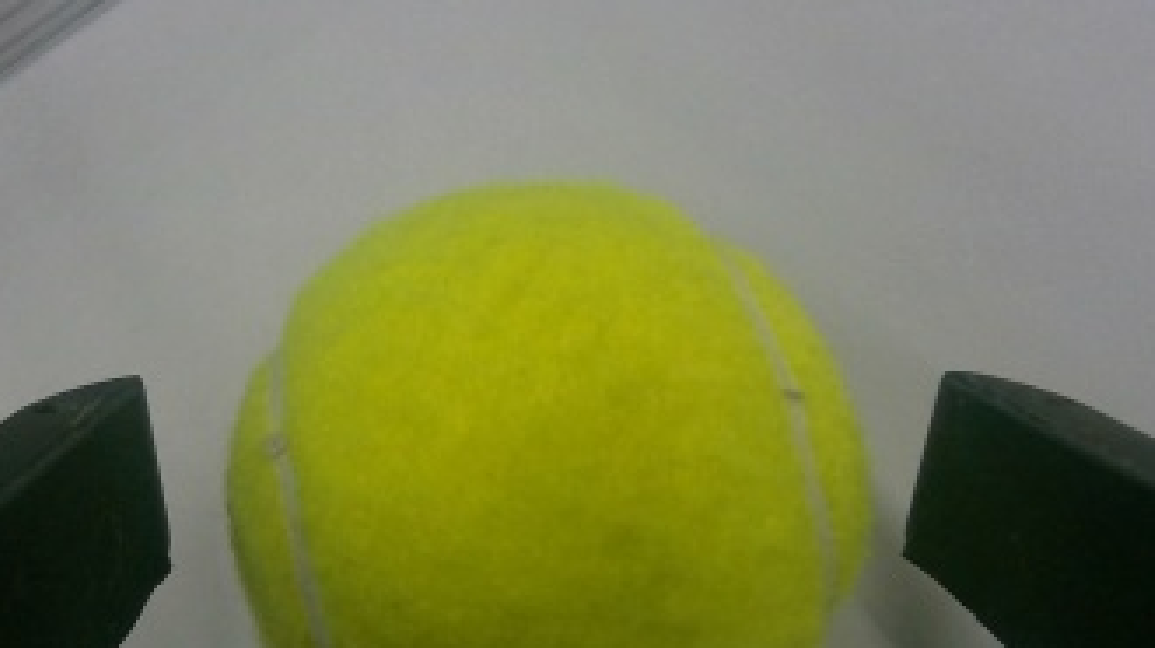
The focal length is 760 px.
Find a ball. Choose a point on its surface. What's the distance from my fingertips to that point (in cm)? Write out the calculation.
Where the fingertips would meet: at (541, 460), depth ≈ 11.2 cm
Ball: at (547, 499), depth ≈ 5.5 cm
Forward = object depth - fingertip depth = 5.5 - 11.2 = -5.7 cm
Right of the fingertips ≈ -0.4 cm
Down from the fingertips ≈ -0.1 cm
Distance = √(forward² + right² + down²) = √((-5.7)² + (-0.4)² + (-0.1)²) = 5.7 cm
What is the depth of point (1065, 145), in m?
0.125
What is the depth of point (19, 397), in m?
0.150
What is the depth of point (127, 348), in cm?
14.9
